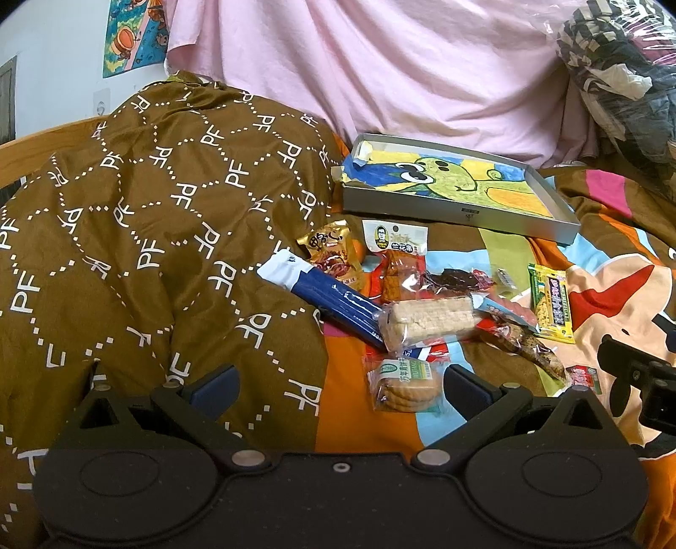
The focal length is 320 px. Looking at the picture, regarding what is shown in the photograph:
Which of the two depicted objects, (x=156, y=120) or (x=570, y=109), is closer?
(x=156, y=120)

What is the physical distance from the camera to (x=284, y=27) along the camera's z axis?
0.417m

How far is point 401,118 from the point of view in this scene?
0.520 metres

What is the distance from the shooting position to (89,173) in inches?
9.38

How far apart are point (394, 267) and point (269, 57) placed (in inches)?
18.57

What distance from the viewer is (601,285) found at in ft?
1.071

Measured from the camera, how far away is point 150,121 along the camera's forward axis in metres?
0.326

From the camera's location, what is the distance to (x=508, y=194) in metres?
0.475

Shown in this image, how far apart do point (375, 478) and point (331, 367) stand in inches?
7.71

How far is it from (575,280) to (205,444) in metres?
0.438

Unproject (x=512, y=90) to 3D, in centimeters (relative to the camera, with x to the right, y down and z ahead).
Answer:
(35.2, -41.5, 48.4)

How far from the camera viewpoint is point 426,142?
21.33 inches

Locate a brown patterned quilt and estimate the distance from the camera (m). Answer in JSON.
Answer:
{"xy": [140, 237], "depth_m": 0.255}

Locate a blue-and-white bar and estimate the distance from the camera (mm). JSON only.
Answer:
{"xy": [334, 302], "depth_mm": 283}

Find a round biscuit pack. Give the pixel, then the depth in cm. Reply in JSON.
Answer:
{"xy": [404, 384], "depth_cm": 21.8}

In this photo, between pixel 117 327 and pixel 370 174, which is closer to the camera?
pixel 117 327

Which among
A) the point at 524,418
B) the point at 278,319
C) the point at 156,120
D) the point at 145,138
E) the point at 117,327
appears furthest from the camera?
the point at 156,120

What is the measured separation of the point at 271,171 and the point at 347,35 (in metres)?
0.371

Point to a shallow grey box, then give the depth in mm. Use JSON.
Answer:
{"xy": [456, 213], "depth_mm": 378}

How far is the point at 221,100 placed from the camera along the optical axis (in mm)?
369

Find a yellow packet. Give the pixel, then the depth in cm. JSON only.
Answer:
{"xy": [551, 304], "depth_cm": 31.3}

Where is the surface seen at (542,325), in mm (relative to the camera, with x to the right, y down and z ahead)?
(220, 37, 296)
